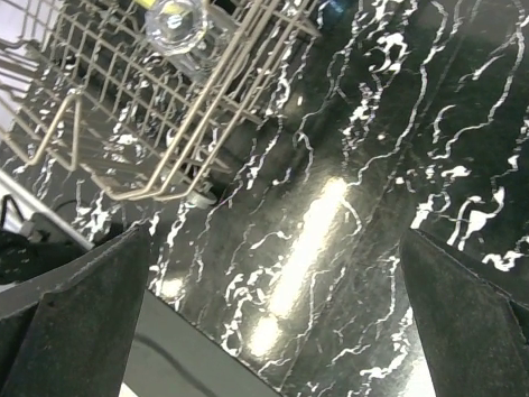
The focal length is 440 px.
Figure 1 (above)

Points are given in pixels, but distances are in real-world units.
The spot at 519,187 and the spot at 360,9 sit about 246 millimetres from each other.
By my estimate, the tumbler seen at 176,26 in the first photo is 414 millimetres from the camera.
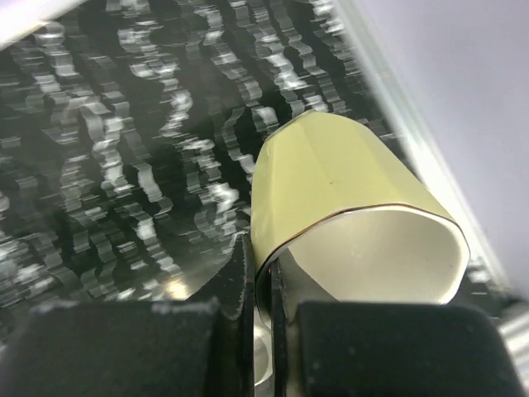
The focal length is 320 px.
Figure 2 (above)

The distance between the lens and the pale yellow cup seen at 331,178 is 128 millimetres.
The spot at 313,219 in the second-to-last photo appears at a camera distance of 471 millimetres.
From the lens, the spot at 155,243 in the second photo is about 473 millimetres away.
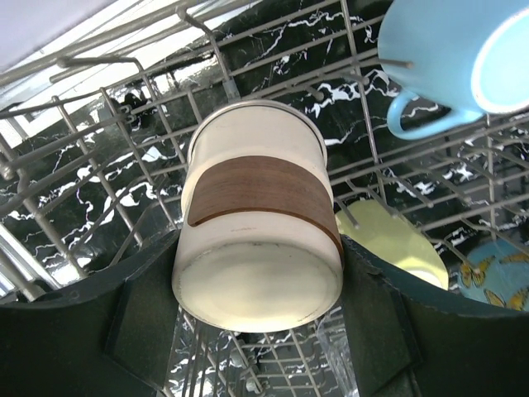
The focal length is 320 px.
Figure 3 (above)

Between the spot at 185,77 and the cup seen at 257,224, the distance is 251 millimetres.
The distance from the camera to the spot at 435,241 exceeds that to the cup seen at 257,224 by 287 millimetres.
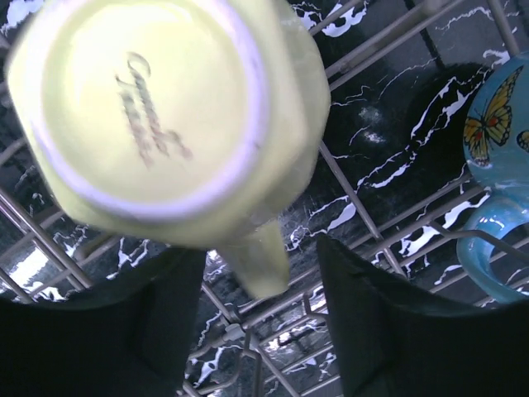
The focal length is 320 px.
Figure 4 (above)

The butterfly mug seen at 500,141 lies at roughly 143 millimetres from the camera.
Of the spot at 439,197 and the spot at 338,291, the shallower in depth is the spot at 338,291.
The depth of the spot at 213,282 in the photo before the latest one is 114 millimetres.
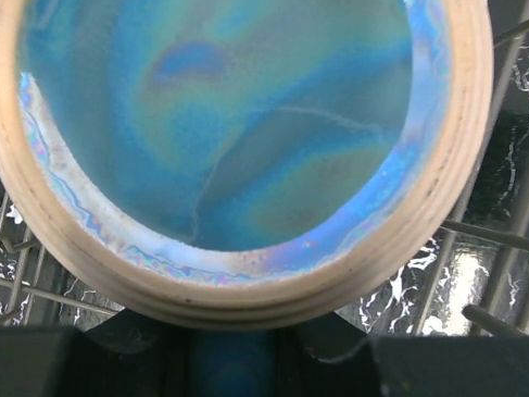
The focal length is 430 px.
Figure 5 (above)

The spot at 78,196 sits 75 millimetres from the camera.
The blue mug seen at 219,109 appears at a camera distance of 78 millimetres.
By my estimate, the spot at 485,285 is 295 millimetres from the camera.
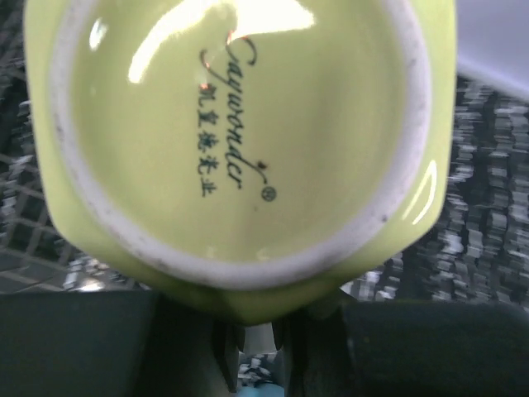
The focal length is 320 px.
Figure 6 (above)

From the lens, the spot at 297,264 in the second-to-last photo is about 74 millimetres away.
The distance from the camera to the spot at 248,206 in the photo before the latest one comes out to 78 millimetres.
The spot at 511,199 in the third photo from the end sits 149 millimetres from the camera.
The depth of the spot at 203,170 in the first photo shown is 423 millimetres.
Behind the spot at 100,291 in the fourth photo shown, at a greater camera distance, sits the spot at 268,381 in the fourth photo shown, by 185 millimetres.
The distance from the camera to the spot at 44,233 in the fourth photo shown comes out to 235 millimetres.
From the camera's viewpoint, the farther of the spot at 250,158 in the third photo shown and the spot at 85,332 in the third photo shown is the spot at 250,158 in the third photo shown.
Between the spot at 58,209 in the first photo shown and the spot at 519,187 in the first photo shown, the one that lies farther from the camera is the spot at 58,209 in the first photo shown.
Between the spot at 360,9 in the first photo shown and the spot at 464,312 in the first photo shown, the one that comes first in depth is the spot at 464,312 in the first photo shown.
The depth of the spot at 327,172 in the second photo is 132 millimetres.
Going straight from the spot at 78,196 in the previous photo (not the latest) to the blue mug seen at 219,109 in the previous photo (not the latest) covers 30 millimetres.
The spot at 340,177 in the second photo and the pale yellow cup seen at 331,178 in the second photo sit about 4 millimetres from each other.
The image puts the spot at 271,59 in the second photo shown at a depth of 465 millimetres.
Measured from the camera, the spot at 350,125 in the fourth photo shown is 211 millimetres away.
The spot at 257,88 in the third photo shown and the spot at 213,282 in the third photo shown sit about 245 millimetres from each other.
